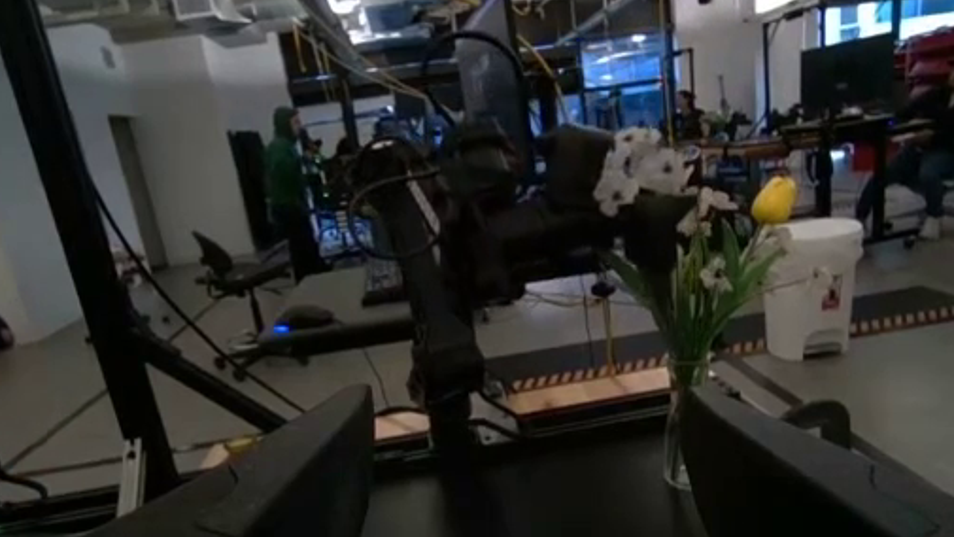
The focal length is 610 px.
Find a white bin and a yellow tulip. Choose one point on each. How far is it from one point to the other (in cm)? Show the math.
White bin: at (813, 277), depth ≈ 275.2 cm
Yellow tulip: at (779, 195), depth ≈ 59.4 cm
Gap across the image ≈ 123.5 cm
Depth gap = 275.2 - 59.4 = 215.8 cm
Total distance = √(gap across the image² + depth gap²) = √(123.5² + 215.8²) = 248.6 cm
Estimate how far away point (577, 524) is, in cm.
61.9
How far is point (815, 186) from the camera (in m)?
4.75
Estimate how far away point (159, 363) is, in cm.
70.0
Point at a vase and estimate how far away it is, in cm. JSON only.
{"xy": [686, 371], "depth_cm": 63.7}
